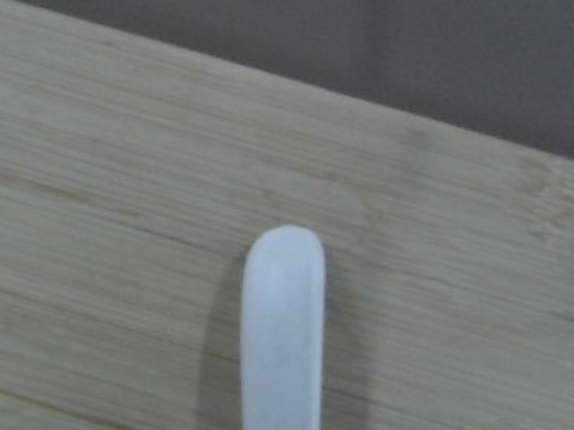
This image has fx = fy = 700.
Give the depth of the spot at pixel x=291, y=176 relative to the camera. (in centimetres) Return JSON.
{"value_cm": 15.8}

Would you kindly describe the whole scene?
A pale wooden surface with visible grain fills most of the view, and its slanted edge meets a plain dark greyish-brown area at the top. A smooth, white, narrow object with a rounded end extends up from the bottom edge, with soft shadows on either side. The picture is slightly blurry, and most of the surface is empty.

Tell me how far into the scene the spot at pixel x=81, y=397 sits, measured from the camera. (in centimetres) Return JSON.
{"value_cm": 15.8}

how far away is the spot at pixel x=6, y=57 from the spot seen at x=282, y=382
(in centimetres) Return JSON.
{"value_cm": 9.4}

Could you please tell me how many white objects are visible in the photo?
Just one.

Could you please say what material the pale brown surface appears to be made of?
It appears to be made of wood, with fine grain lines running across it.

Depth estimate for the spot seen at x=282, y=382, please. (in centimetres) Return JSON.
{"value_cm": 14.8}

